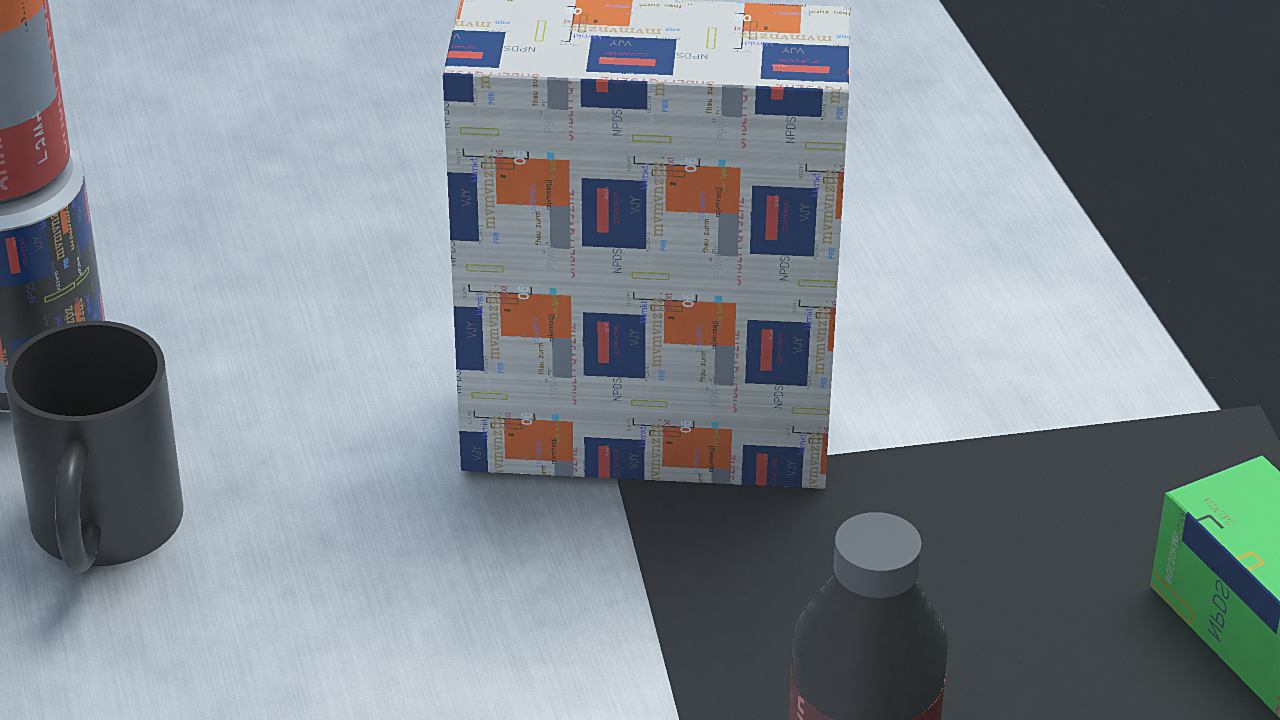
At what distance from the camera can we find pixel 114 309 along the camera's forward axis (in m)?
1.358

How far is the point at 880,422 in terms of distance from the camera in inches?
51.04

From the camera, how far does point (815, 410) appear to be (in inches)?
48.45

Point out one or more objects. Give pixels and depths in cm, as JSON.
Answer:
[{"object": "bottle", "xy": [870, 632], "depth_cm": 100.5}, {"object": "box", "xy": [646, 236], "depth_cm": 117.8}]

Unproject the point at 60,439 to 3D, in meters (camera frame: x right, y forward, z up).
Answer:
(-0.238, 1.177, -0.033)

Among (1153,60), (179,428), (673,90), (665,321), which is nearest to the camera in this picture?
(673,90)

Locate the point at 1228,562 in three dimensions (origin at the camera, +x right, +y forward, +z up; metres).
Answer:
(0.236, 1.151, -0.081)

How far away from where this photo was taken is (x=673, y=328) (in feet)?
3.963

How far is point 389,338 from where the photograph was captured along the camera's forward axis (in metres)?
1.342

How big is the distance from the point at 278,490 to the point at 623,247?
19.9 cm

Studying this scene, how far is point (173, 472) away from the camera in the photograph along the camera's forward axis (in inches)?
48.16

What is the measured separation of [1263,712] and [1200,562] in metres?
0.065

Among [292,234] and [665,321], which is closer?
[665,321]

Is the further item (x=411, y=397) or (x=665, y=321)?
(x=411, y=397)

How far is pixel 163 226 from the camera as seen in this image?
140.9 centimetres

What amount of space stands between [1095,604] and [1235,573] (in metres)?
0.074

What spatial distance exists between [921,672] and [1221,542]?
0.198m

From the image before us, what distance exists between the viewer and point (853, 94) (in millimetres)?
1502
